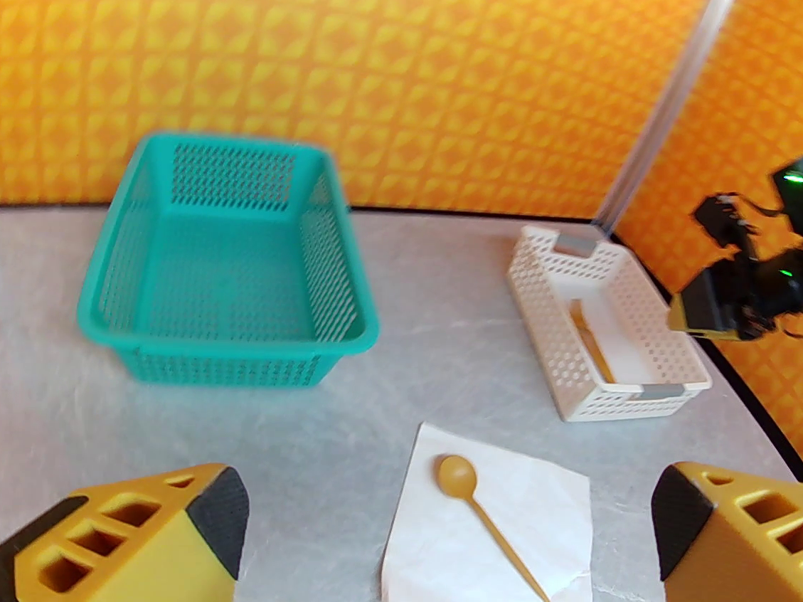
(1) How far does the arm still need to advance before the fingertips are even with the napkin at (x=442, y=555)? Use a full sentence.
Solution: To be level with the napkin, the gripper must still advance 13.0 cm.
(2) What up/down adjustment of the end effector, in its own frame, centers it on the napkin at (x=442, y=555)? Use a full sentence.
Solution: The gripper's vertical error to the napkin at (x=442, y=555), expressed in its own frame, is 30.5 cm down.
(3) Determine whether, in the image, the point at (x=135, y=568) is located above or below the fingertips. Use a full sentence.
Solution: In the image, the point at (x=135, y=568) is below the fingertips.
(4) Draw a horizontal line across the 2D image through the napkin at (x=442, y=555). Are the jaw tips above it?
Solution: Yes.
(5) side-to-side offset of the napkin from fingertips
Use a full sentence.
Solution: The horizontal offset in the image from the tool tip to the napkin is 1.5 cm to the right.
